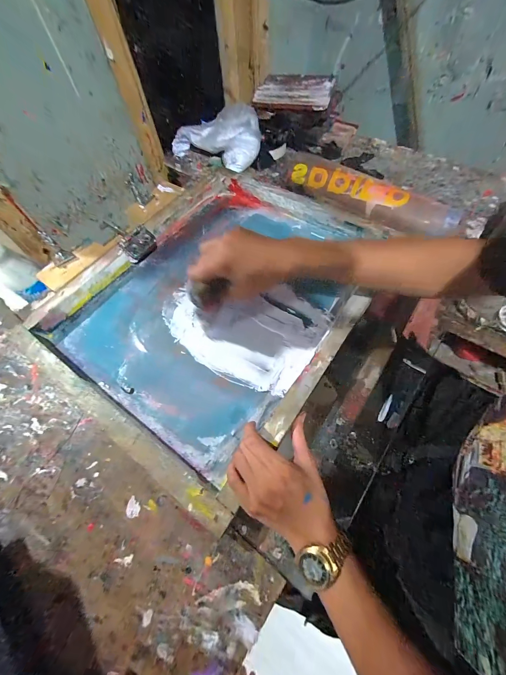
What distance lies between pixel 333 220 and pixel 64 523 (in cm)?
63.2

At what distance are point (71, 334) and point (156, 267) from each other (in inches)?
7.60

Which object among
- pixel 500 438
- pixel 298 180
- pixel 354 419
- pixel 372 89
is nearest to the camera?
pixel 500 438

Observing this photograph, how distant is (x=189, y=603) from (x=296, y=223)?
24.30 inches

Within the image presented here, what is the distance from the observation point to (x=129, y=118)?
0.573 m

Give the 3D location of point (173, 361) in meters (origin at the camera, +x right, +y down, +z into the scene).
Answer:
(-0.129, 0.038, 0.426)

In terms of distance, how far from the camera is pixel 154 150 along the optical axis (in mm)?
649

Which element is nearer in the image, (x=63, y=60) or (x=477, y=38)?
(x=63, y=60)

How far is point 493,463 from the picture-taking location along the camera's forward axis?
264mm

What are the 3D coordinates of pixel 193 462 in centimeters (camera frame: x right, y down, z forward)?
(-8.0, 16.7, 35.2)

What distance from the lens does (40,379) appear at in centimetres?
41.9

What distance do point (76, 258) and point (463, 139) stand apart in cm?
103.5

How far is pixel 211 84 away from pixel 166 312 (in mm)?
751

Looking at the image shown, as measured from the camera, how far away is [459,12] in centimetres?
58.5

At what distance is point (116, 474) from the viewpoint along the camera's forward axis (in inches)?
13.91

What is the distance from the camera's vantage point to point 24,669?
249 mm

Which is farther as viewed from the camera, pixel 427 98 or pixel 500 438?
pixel 427 98

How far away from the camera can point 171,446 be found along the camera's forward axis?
14.26 inches

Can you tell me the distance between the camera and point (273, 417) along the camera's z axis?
0.341 metres

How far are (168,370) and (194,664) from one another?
1.067ft

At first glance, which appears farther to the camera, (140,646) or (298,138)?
(298,138)

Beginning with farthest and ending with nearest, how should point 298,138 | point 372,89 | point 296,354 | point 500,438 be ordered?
point 372,89
point 298,138
point 296,354
point 500,438

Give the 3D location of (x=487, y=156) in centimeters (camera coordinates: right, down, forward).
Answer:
(66.3, -51.3, 74.5)
